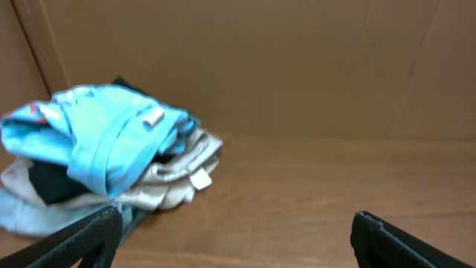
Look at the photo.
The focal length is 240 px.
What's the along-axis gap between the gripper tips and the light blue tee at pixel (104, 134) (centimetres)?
21.6
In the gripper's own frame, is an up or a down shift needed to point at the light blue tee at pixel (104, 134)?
down
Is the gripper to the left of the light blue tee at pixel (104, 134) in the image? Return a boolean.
False
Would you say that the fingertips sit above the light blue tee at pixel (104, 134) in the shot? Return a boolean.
False
